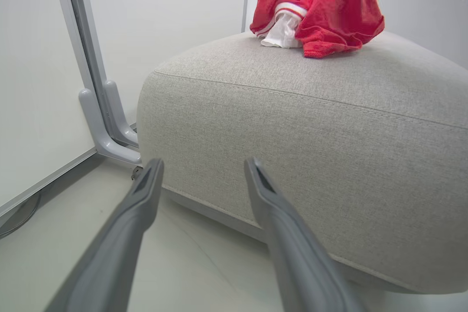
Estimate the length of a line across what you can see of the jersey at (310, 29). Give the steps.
True size ≈ 20.1 cm
Edge pixels: (250, 29), (383, 29)
Apparent size = 383 - 250 = 133 px
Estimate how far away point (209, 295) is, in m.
0.37
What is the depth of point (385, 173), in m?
0.22
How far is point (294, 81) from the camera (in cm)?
26.0
